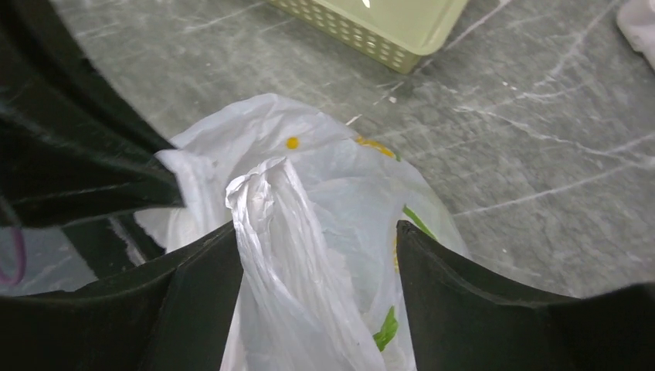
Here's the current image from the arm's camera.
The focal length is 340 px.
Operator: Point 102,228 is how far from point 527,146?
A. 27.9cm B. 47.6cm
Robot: B.
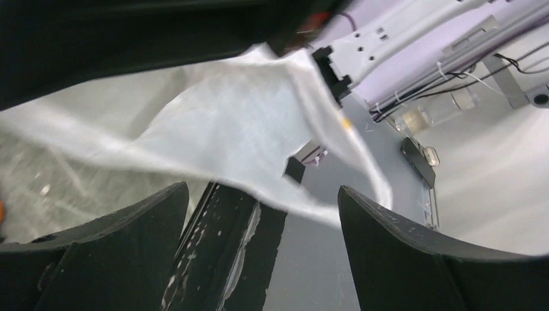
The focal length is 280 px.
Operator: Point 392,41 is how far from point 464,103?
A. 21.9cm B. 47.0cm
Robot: B.
